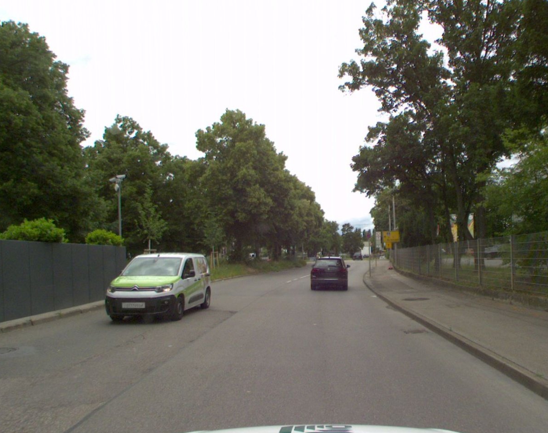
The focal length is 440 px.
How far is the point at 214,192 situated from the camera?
40.3 meters

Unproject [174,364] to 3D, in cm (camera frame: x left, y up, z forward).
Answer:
(143, -214, 647)

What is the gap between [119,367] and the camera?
6.45 m

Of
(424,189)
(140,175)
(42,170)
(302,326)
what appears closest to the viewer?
(302,326)

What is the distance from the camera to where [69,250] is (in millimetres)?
13673

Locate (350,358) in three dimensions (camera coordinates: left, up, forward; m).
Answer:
(-1.20, -2.15, 6.58)

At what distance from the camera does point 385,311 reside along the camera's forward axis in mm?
12156

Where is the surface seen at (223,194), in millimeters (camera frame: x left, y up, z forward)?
(4185, 1769, 39729)

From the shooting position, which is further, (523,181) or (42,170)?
(42,170)

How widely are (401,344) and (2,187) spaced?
949 inches

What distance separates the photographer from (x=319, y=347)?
24.4ft

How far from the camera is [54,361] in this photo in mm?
6970

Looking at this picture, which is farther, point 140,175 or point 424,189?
point 140,175

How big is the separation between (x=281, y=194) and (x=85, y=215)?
1773cm

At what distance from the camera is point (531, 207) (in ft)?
37.4

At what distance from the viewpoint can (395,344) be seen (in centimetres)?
740

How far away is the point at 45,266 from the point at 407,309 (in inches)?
386

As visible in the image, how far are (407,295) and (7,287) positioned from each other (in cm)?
1179

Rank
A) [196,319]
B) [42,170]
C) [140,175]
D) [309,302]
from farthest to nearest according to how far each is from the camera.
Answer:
[140,175]
[42,170]
[309,302]
[196,319]

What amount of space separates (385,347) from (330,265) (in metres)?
13.2

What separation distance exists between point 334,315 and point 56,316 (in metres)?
7.19

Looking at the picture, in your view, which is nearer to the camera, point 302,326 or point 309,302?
point 302,326

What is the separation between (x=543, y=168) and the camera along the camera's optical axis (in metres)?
11.8
